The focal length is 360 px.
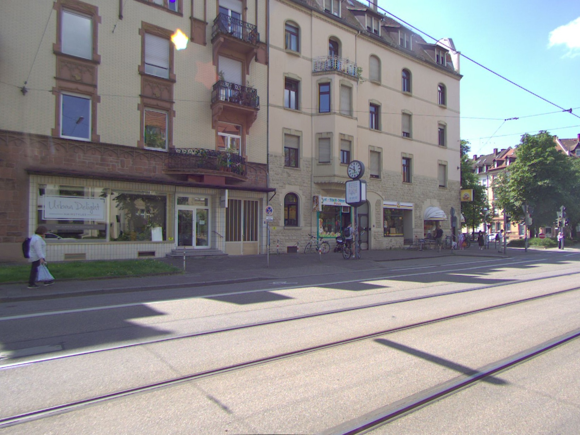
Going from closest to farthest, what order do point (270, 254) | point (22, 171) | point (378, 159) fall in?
point (22, 171)
point (270, 254)
point (378, 159)

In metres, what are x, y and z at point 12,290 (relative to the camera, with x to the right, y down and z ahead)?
(-6.81, 1.72, 8.43)

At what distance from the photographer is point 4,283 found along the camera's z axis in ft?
29.3

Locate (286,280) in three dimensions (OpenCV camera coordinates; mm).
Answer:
(-108, 1915, 11280)

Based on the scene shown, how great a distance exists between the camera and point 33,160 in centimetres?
1412

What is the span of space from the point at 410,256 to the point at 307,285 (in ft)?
43.9

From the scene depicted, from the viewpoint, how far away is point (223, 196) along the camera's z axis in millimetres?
18491

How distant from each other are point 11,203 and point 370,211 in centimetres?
2108

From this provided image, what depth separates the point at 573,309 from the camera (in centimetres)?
694

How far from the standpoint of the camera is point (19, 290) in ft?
27.8

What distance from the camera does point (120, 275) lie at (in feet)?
35.6

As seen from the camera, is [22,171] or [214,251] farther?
[214,251]

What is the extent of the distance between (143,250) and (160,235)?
376 centimetres

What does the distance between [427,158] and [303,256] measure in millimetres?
17896

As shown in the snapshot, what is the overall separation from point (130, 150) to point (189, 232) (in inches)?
191

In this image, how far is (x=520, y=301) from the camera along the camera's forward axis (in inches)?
304

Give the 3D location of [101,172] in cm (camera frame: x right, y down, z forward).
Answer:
(-846, -197, 1564)

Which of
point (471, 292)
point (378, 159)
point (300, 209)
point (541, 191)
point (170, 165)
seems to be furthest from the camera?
point (541, 191)

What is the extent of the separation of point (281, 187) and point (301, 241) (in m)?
3.46

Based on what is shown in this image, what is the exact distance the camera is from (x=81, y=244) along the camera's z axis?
49.5ft

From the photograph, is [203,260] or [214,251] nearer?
[203,260]

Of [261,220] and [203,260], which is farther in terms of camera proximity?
[261,220]

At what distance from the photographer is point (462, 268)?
15178 mm
